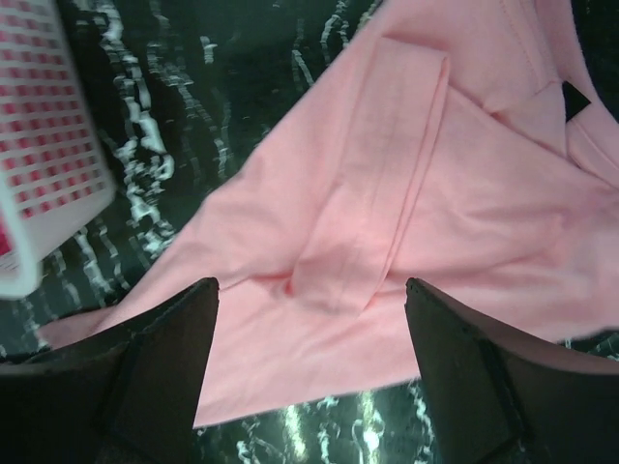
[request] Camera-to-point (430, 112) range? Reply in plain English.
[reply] I'd say 204 mm.
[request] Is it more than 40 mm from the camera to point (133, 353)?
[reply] Yes
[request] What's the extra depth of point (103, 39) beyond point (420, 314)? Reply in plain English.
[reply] 144 mm more distance.
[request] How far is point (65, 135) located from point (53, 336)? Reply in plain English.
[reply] 294 mm
